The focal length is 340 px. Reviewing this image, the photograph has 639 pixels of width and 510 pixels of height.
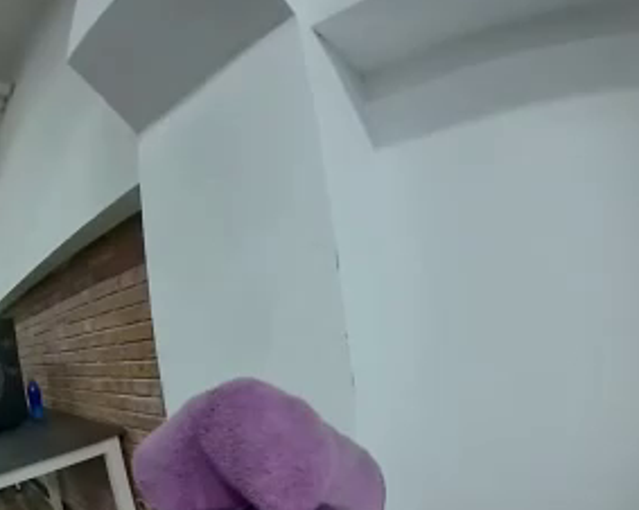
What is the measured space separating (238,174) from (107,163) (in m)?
0.598

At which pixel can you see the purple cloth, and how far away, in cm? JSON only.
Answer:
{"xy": [258, 456], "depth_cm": 8.8}

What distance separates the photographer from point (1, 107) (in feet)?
5.762

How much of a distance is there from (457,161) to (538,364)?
32.4 cm

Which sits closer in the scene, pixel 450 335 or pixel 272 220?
pixel 272 220

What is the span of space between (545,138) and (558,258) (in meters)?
0.172

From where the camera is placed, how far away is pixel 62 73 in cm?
115.3

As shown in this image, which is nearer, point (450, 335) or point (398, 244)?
point (450, 335)

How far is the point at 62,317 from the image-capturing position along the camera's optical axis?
51.67 inches

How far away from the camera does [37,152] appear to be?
123.4cm

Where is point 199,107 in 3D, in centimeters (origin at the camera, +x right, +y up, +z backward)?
(-19.5, 25.8, -56.0)

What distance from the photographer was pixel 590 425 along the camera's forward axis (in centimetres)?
38.5

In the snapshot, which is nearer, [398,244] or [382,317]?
[382,317]

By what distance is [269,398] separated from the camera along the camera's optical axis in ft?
0.325

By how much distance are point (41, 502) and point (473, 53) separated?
3184 mm

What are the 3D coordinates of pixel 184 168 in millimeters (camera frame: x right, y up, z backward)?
(-228, 156, -570)

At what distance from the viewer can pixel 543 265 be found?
452 millimetres

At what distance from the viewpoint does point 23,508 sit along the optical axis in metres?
1.416
